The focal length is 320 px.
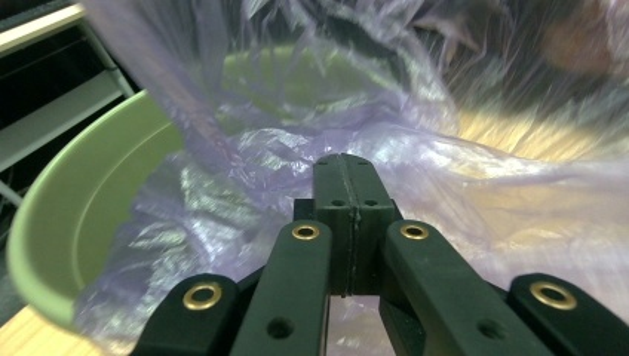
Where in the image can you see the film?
(297, 141)

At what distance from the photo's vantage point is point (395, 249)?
0.235ft

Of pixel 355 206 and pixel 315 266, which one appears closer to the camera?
pixel 315 266

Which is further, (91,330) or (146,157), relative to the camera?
(146,157)

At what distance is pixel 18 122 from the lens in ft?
4.975

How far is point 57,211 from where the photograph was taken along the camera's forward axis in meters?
0.184

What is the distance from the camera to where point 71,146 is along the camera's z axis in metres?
0.209

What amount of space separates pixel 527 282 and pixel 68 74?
2.226 m

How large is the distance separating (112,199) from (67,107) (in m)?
1.860

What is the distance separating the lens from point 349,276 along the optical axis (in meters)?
0.091

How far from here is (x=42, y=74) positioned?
162.5 centimetres

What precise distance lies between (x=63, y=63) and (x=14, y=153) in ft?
1.758

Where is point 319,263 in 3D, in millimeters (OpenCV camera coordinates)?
(1, 17, 65)

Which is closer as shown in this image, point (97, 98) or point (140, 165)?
point (140, 165)

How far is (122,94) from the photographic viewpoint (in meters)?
1.825

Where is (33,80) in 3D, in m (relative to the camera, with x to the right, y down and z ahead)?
(-1.408, -0.488, 1.600)

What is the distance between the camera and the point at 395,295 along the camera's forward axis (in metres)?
0.077
